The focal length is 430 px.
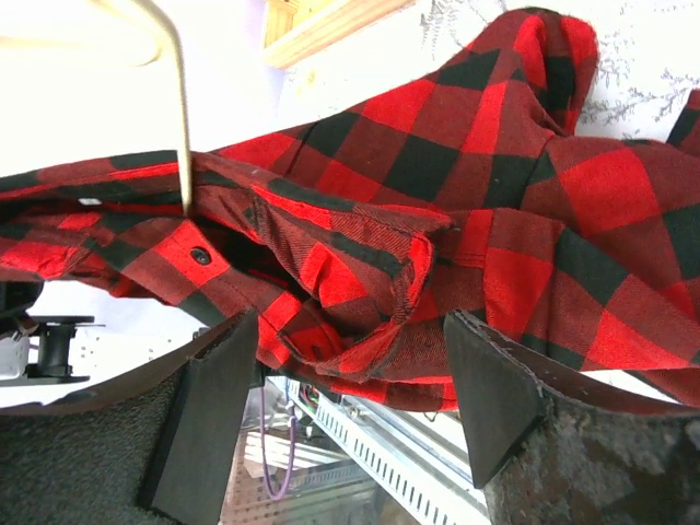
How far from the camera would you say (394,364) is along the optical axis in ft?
0.68

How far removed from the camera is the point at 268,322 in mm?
242

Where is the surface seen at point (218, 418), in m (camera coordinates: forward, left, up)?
(0.109, 0.035, -0.039)

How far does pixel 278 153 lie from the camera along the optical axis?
0.28 meters

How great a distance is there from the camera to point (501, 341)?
11.3cm

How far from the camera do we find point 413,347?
206mm

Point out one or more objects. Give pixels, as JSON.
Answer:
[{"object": "thin bar", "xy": [183, 121]}]

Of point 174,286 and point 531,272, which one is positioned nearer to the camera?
point 531,272

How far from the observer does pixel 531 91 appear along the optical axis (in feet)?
0.91

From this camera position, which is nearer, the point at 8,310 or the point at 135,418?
the point at 135,418

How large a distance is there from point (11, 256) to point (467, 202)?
0.24 metres

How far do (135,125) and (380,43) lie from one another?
1.415 ft

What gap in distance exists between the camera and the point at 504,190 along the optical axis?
262 mm

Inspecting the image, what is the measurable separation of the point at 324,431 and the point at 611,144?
459 millimetres

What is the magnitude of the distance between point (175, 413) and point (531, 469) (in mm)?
70

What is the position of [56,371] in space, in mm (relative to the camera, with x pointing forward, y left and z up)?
(520, 366, -128)

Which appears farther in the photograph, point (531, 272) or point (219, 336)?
point (531, 272)

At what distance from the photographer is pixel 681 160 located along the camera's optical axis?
0.739 ft
